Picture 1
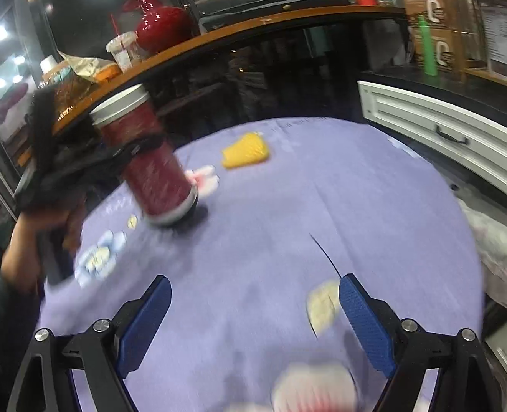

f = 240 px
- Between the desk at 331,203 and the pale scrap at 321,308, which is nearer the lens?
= pale scrap
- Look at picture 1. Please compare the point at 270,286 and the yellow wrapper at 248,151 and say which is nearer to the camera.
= point at 270,286
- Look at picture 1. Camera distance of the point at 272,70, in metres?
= 1.515
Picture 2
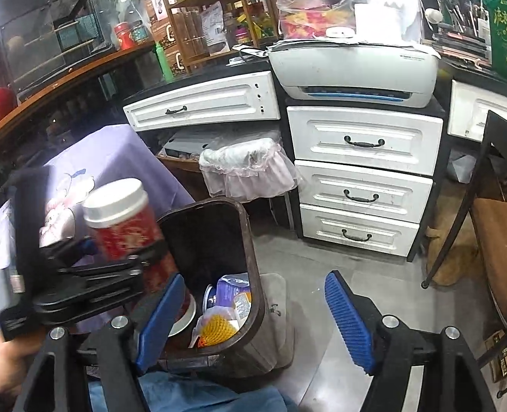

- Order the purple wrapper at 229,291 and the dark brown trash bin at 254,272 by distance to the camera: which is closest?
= dark brown trash bin
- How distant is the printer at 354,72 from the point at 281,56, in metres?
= 0.175
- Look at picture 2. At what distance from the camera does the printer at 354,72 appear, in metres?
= 0.426
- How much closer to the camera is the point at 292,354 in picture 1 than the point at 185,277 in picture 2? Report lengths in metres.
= 0.375
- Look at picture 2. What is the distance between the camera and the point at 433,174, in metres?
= 0.508
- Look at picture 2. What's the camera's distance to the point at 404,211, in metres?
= 0.624
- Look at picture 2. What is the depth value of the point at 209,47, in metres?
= 0.791
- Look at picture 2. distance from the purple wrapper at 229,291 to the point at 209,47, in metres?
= 0.896
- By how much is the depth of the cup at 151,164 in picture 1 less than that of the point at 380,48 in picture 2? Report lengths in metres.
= 0.114
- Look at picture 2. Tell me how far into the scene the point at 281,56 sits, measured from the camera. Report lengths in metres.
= 0.479
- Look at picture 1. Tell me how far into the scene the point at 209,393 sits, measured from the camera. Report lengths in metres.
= 0.151
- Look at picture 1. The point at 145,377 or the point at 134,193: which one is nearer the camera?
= point at 145,377
